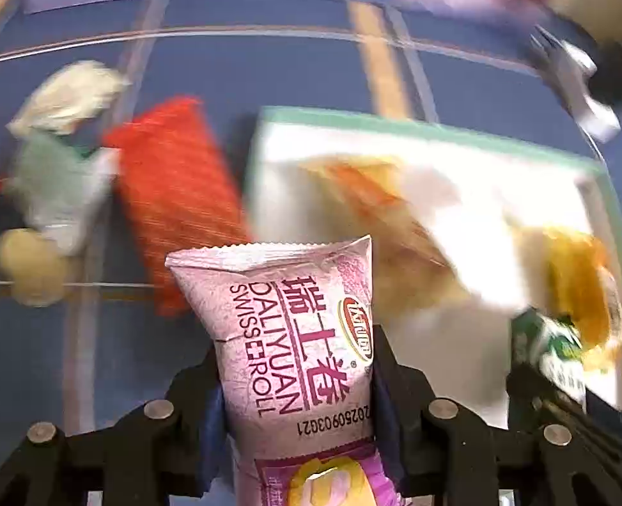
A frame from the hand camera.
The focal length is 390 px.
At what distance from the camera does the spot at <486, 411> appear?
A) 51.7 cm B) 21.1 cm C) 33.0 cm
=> B
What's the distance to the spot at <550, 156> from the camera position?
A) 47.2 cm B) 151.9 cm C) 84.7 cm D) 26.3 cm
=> D
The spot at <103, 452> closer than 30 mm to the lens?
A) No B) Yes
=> A
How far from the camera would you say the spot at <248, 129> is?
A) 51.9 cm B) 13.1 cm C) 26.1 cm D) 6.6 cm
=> C
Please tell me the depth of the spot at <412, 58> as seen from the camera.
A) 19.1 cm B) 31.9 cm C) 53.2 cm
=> B
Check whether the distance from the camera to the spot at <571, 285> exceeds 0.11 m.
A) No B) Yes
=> B
